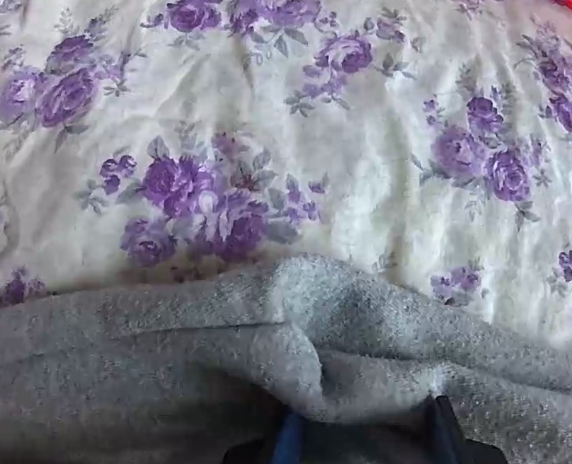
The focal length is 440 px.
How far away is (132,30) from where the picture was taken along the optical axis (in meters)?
0.14

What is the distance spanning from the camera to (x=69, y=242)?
11.9cm

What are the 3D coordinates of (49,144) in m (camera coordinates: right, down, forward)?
(-0.078, -0.031, 0.126)

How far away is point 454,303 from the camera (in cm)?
12.9

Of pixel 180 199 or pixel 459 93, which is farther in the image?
pixel 459 93

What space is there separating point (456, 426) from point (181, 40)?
14.8 centimetres

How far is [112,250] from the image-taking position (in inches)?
4.72

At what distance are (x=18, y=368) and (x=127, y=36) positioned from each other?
0.371 ft

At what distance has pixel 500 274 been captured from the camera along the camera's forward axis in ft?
0.44

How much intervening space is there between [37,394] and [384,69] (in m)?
0.15

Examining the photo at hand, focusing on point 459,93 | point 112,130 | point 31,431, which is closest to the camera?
point 31,431

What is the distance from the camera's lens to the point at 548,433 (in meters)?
0.10

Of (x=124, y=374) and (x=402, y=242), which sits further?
(x=402, y=242)

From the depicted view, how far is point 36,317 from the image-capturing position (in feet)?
0.34

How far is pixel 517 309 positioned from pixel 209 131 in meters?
0.12

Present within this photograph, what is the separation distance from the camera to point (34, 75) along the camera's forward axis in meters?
0.13

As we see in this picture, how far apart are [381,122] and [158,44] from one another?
0.08 metres

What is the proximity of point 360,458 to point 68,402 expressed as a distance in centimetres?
8.2

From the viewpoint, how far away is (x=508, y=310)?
0.428ft

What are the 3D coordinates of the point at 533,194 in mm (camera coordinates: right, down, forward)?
(91, -17, 144)

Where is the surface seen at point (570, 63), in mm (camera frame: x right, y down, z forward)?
(132, -90, 169)

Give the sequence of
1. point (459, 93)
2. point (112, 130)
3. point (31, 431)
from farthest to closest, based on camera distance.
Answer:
point (459, 93), point (112, 130), point (31, 431)

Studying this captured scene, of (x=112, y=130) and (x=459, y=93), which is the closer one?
(x=112, y=130)
